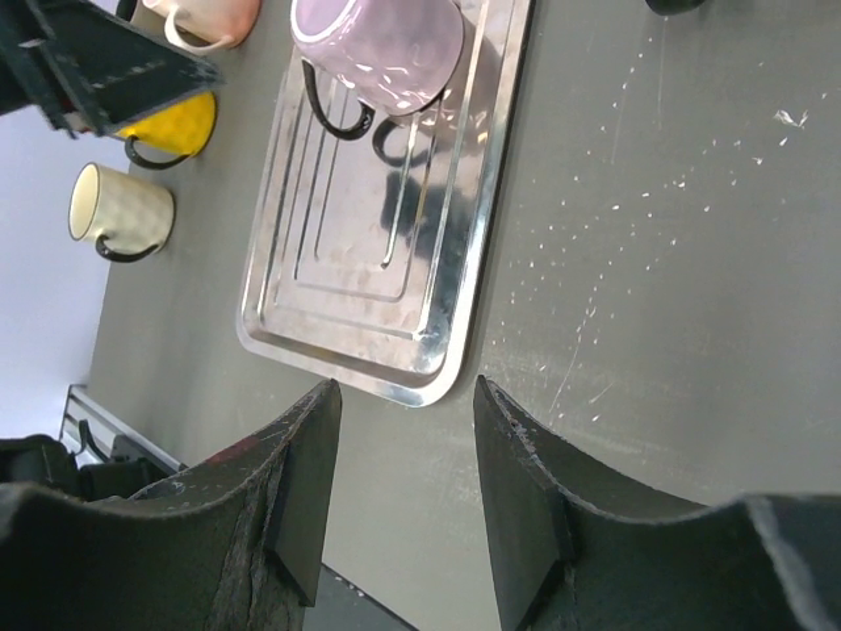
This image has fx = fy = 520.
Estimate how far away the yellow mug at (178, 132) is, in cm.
55.2
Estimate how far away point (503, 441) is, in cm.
10.0
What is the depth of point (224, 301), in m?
0.517
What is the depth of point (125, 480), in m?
0.524
